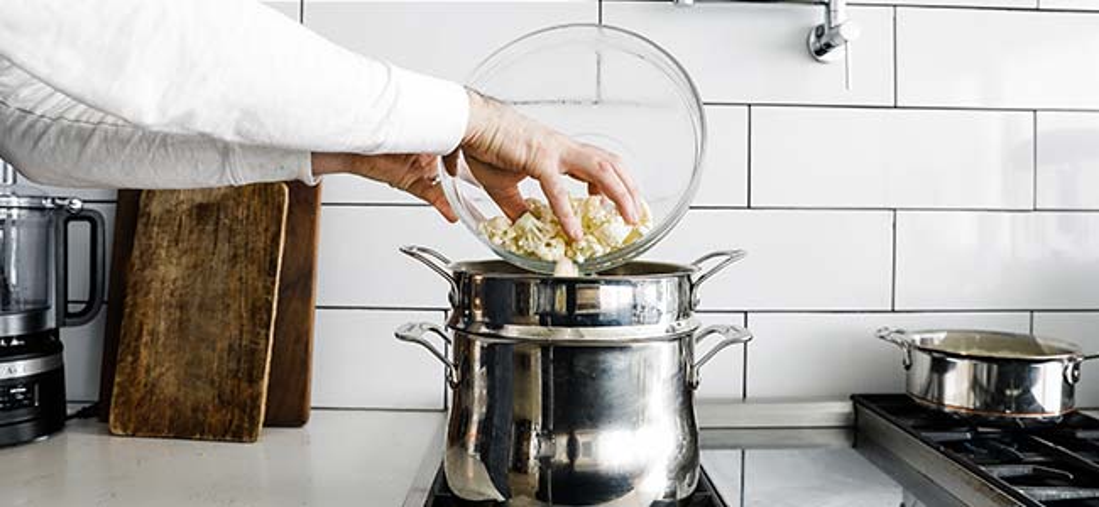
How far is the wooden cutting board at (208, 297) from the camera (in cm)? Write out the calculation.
Opposite edges: (212, 188), (181, 439)
Physical span ≈ 29.1 cm
Span in the image = √((212 − 181)² + (439 − 188)²) = 253 px
Focal length ≈ 850 px
Distance = focal length × physical span ÷ span in the image = 850 × 29.1 ÷ 253 = 97.8 cm
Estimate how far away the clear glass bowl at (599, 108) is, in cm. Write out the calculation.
Opposite edges: (439, 171), (703, 171)
Physical span ≈ 26.6 cm
Span in the image = 703 − 439 = 264 px
Distance = focal length × physical span ÷ span in the image = 850 × 26.6 ÷ 264 = 85.6 cm
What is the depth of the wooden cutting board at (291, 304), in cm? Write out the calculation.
Opposite edges: (305, 185), (285, 427)
Physical span ≈ 29.1 cm
Span in the image = √((305 − 285)² + (427 − 185)²) = 243 px
Distance = focal length × physical span ÷ span in the image = 850 × 29.1 ÷ 243 = 101.8 cm
